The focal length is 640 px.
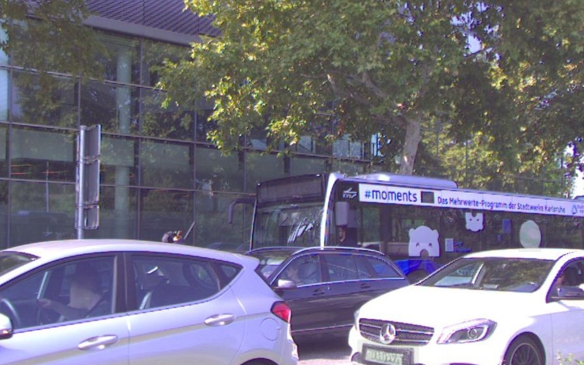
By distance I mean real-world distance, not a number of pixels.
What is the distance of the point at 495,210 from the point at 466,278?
8225mm

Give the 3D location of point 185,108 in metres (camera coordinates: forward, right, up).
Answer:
(17.94, -3.02, 2.00)

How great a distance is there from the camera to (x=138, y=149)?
105 feet

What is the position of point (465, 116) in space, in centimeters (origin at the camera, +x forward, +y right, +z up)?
(2469, 607, 222)

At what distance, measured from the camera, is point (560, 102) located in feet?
91.5

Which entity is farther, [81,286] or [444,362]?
[444,362]

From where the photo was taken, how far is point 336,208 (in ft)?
41.8

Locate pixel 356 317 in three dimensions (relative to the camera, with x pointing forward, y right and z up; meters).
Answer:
(6.86, 0.66, -1.36)

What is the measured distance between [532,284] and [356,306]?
1.73 m

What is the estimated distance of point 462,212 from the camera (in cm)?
1565

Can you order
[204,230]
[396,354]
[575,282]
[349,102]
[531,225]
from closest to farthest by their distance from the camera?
[396,354] → [575,282] → [531,225] → [349,102] → [204,230]

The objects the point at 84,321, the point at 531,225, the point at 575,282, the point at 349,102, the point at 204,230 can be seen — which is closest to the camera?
the point at 84,321

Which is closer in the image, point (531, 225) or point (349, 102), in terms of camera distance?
point (531, 225)

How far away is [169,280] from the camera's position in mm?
5666

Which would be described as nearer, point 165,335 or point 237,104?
point 165,335

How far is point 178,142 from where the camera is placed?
103 feet

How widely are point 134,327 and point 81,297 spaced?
19.8 inches

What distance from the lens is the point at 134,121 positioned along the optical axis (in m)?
36.2

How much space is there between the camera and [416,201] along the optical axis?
14576mm

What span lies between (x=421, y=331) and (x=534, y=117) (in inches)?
927

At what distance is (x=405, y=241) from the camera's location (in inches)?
560

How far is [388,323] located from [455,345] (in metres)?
0.63

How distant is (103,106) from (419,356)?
2836 centimetres
